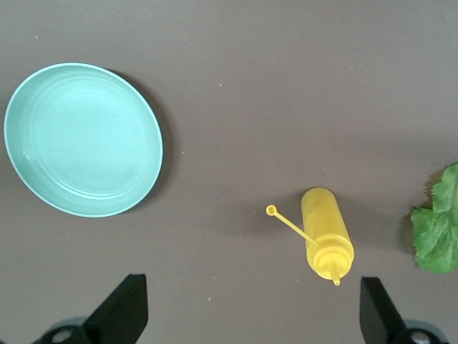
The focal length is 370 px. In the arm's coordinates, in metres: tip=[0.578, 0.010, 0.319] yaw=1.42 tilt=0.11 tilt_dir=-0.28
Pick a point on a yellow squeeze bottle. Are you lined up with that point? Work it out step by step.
Yellow squeeze bottle: pixel (329, 247)
Spot straight below the gripper: (273, 142)
Error right in the image ≈ 0.058 m
Error up in the image ≈ -0.075 m
Image right, in the arm's axes = (cos(yaw), sin(yaw)) = (cos(1.42), sin(1.42)) = (0.150, 0.989)
Image up, in the arm's axes = (-sin(yaw), cos(yaw)) = (-0.989, 0.150)
Move = error right × image right + error up × image up = 0.058 × (0.150, 0.989) + (-0.075) × (-0.989, 0.150) = (0.083, 0.046) m
Target = tip + move = (0.578, 0.010) + (0.083, 0.046) = (0.661, 0.056) m
Distance to move = √(0.083² + 0.046²) = 0.095 m
Lined up (within 0.02 m)? 0.095 ≥ 0.02, so no
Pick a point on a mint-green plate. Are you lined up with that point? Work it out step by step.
Mint-green plate: pixel (83, 136)
Spot straight below the gripper: (273, 142)
Error right in the image ≈ -0.248 m
Error up in the image ≈ 0.011 m
Image right, in the arm's axes = (cos(yaw), sin(yaw)) = (cos(1.42), sin(1.42)) = (0.150, 0.989)
Image up, in the arm's axes = (-sin(yaw), cos(yaw)) = (-0.989, 0.150)
Move = error right × image right + error up × image up = -0.248 × (0.150, 0.989) + 0.011 × (-0.989, 0.150) = (-0.048, -0.244) m
Target = tip + move = (0.578, 0.010) + (-0.048, -0.244) = (0.530, -0.234) m
Distance to move = √((-0.048)² + (-0.244)²) = 0.249 m
Lined up (within 0.02 m)? 0.249 ≥ 0.02, so no
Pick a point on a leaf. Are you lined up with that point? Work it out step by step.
Leaf: pixel (452, 235)
Spot straight below the gripper: (273, 142)
Error right in the image ≈ 0.246 m
Error up in the image ≈ -0.130 m
Image right, in the arm's axes = (cos(yaw), sin(yaw)) = (cos(1.42), sin(1.42)) = (0.150, 0.989)
Image up, in the arm's axes = (-sin(yaw), cos(yaw)) = (-0.989, 0.150)
Move = error right × image right + error up × image up = 0.246 × (0.150, 0.989) + (-0.130) × (-0.989, 0.150) = (0.165, 0.224) m
Target = tip + move = (0.578, 0.010) + (0.165, 0.224) = (0.743, 0.234) m
Distance to move = √(0.165² + 0.224²) = 0.278 m
Lined up (within 0.02 m)? 0.278 ≥ 0.02, so no
